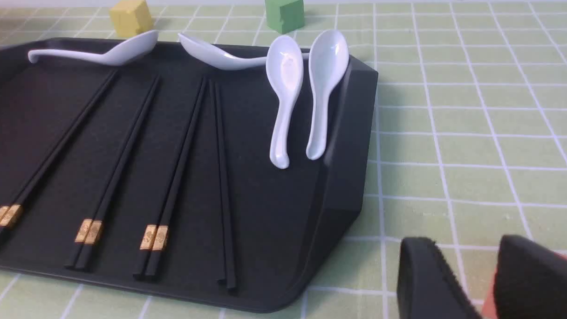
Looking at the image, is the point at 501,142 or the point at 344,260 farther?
the point at 501,142

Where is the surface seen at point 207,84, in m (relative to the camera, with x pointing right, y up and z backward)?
(-0.082, 0.081, -0.461)

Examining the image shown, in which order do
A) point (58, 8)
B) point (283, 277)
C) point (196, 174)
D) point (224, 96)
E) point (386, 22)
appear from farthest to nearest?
point (58, 8)
point (386, 22)
point (224, 96)
point (196, 174)
point (283, 277)

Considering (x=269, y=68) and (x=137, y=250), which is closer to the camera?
(x=137, y=250)

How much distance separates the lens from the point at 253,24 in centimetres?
56.0

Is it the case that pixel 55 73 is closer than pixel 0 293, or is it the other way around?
pixel 0 293

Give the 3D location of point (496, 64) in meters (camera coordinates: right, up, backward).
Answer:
(0.227, 0.102, -0.450)

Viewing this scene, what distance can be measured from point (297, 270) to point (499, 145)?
0.213m

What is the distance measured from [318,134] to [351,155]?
0.048 meters

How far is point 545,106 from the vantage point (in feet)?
1.284

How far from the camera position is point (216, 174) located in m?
0.356

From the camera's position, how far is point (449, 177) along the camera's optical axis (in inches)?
13.25

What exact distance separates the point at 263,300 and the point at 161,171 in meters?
0.163

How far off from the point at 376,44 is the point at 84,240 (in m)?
0.375

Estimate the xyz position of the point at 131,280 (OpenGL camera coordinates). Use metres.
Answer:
(-0.103, -0.082, -0.287)

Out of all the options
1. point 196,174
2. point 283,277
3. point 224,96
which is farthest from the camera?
point 224,96

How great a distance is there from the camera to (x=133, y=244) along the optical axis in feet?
1.026

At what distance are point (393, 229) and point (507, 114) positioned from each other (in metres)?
0.178

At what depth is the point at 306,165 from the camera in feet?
1.148

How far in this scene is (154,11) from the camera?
0.650 meters

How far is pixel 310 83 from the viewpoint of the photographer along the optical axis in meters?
0.393

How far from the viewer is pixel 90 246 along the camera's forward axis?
0.310 m

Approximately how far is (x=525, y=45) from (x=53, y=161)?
50.0 centimetres
